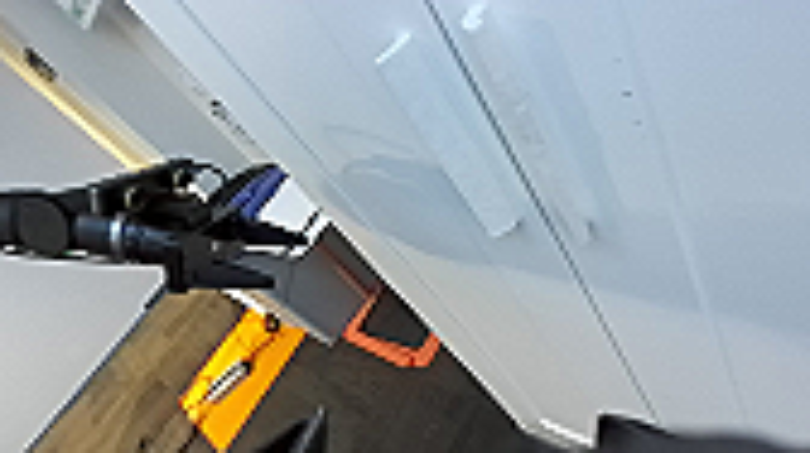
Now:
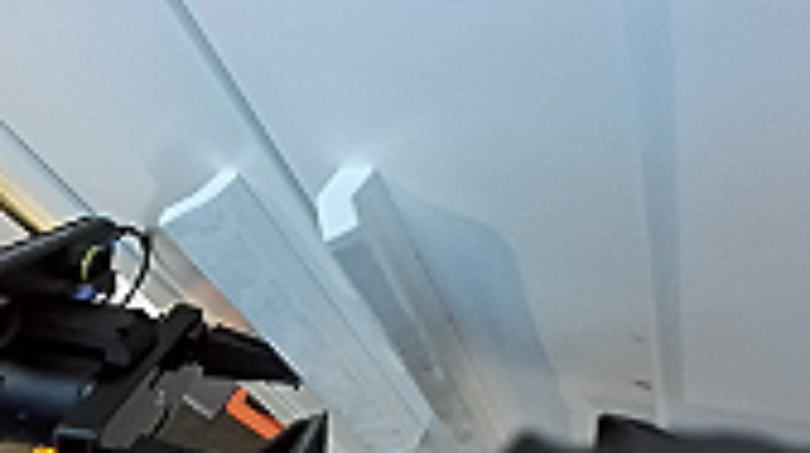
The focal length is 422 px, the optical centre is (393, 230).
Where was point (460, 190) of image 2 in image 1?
[526, 2]
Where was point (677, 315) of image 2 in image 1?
[630, 36]
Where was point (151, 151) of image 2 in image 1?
[351, 43]
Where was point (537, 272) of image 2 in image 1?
[567, 38]
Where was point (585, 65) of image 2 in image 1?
out of view
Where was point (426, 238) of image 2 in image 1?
[512, 39]
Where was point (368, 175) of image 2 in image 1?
[483, 7]
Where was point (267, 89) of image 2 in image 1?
out of view
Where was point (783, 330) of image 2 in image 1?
[669, 24]
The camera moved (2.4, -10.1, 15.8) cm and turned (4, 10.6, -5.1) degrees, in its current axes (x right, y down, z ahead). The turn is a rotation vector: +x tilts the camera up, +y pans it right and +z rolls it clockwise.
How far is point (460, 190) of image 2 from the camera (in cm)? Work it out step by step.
In image 1: (526, 2)
Lens distortion: small
Without the rotation = (526, 2) rotated by (-4, -10.6, 5.1) degrees = (458, 56)
Parallax in y = 56 − 190 = -134 px
Pixels from centre = 56 − 230 = -174 px
Depth = (focal length × move down − pixels from centre × move ahead) / parallax = (422 × (-10.1) − (-174) × 15.8) / (-134) = (-4262.2 − (-2749.2)) / (-134) = -1513 / (-134) = 11.3 cm
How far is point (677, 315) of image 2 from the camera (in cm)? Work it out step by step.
In image 1: (630, 36)
Lens distortion: small
Without the rotation = (630, 36) rotated by (-4, -10.6, 5.1) degrees = (544, 101)
Parallax in y = 101 − 315 = -214 px
Pixels from centre = 101 − 230 = -129 px
Depth = (focal length × move down − pixels from centre × move ahead) / parallax = (422 × (-10.1) − (-129) × 15.8) / (-214) = (-4262.2 − (-2038.2)) / (-214) = -2224 / (-214) = 10.4 cm
